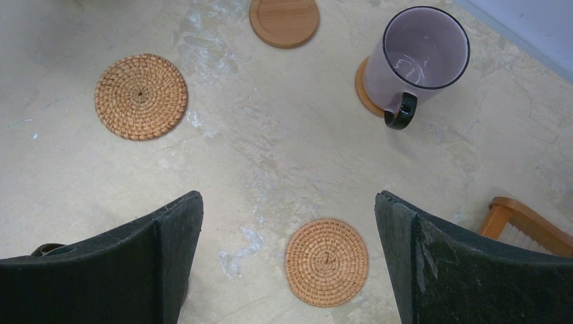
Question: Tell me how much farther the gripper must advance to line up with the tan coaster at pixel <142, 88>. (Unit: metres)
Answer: 0.211m

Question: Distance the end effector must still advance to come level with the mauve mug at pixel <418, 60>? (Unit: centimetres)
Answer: 24.7cm

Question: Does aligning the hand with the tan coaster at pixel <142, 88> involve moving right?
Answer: no

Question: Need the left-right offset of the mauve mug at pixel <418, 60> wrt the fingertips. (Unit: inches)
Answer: right: 6.2in

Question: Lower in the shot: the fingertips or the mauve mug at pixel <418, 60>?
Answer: the fingertips

